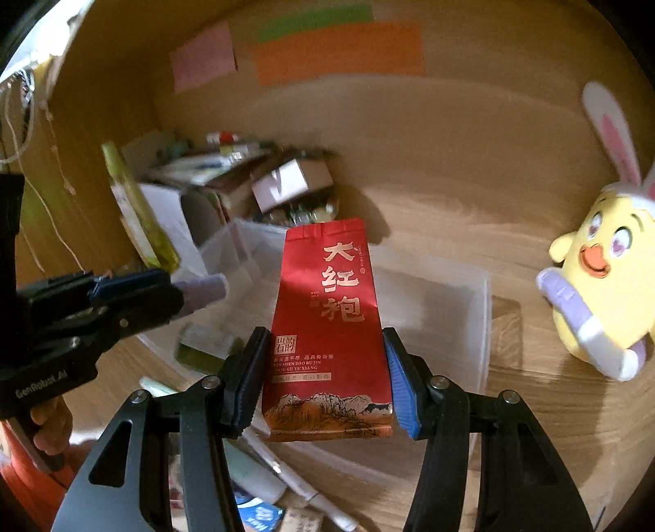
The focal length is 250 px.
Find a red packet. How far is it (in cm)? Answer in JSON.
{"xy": [326, 385], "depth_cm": 9.4}
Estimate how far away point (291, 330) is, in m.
0.118
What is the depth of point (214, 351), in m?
0.183
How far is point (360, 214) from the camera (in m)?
0.336
